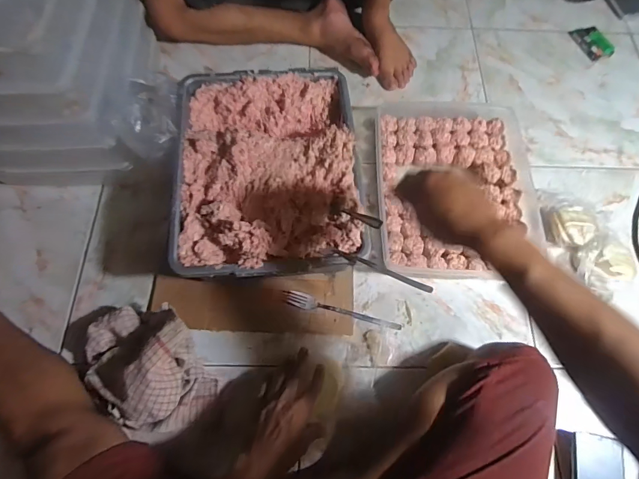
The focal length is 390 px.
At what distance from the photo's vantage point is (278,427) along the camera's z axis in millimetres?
506

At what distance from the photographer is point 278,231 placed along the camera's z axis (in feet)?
1.925

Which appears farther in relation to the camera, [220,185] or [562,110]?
[562,110]

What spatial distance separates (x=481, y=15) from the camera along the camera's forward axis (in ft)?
3.133

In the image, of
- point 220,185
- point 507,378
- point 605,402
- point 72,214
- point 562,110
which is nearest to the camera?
point 605,402

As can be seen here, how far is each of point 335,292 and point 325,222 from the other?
0.139 meters

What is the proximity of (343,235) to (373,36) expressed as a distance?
515 millimetres

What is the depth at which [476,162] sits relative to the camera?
76.2 centimetres

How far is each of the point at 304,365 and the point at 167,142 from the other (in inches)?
16.44

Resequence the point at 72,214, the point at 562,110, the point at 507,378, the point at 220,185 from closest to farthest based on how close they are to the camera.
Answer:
the point at 507,378, the point at 220,185, the point at 72,214, the point at 562,110

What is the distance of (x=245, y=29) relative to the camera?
86.7 cm

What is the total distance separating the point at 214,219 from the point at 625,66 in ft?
3.304

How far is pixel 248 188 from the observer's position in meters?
0.626

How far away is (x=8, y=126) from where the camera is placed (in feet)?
2.217

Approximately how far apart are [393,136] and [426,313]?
352 mm

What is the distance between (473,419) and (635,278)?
1.451 ft

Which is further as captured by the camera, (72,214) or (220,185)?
(72,214)

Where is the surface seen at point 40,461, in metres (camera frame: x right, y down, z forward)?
(-0.336, 0.268, 0.472)

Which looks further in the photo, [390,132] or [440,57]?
[440,57]

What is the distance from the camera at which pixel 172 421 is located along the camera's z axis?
57.8 cm

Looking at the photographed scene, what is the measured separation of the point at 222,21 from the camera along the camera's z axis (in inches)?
33.38

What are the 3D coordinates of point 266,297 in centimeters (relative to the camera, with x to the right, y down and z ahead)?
(-11.4, 12.4, 83.3)

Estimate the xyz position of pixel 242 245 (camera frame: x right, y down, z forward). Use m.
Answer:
(-0.113, 0.008, 0.566)
